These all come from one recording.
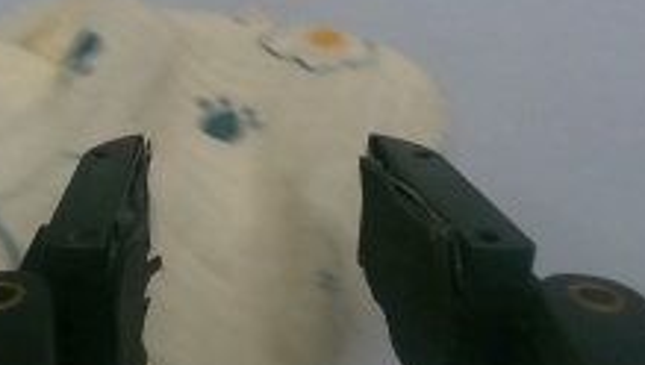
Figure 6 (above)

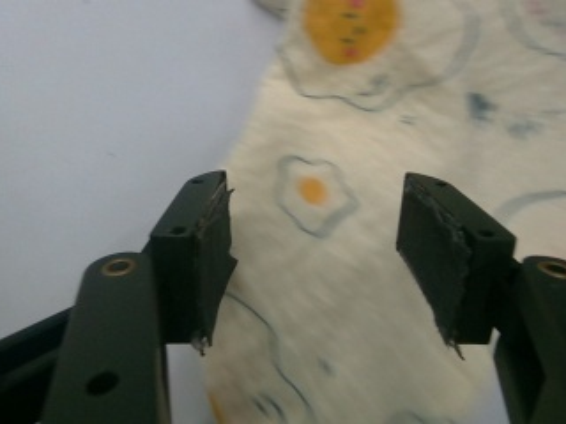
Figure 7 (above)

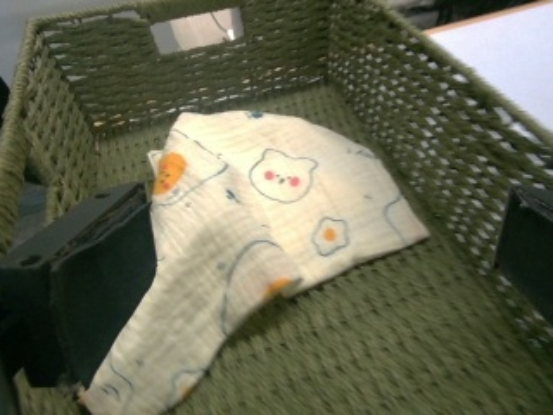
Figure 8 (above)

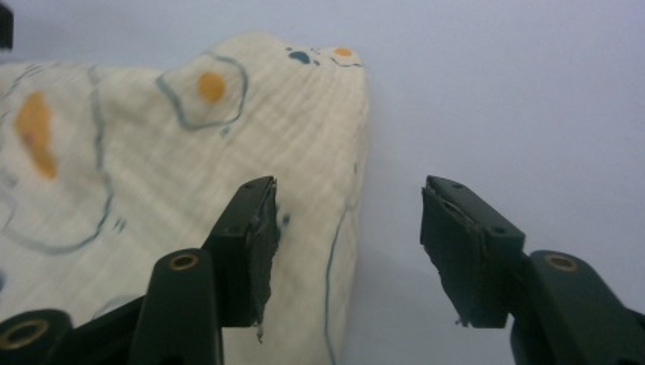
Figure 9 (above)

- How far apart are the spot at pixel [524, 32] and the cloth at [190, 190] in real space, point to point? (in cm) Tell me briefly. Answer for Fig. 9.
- ~21.9 centimetres
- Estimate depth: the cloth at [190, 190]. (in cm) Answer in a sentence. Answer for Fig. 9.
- The cloth at [190, 190] sits about 15.4 centimetres away.
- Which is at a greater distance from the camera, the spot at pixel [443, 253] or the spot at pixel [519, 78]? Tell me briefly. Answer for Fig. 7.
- The spot at pixel [519, 78], I'd say.
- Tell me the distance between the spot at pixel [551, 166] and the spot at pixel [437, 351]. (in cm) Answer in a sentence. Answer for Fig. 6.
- My estimate is 11.9 centimetres.
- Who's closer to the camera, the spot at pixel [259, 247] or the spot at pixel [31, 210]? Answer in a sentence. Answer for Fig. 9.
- That would be the spot at pixel [259, 247].
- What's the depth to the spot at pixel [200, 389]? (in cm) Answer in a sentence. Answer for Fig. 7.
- Its depth is about 11.5 centimetres.
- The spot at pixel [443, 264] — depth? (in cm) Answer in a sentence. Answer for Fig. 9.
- The depth is 8.8 centimetres.
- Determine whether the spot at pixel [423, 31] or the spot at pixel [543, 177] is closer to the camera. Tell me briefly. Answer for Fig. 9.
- the spot at pixel [543, 177]
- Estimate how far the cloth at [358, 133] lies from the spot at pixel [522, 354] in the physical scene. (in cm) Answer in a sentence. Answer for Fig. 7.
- I get 11.3 centimetres.
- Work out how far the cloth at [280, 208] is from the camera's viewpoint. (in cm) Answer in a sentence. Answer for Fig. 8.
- Its depth is about 28.6 centimetres.
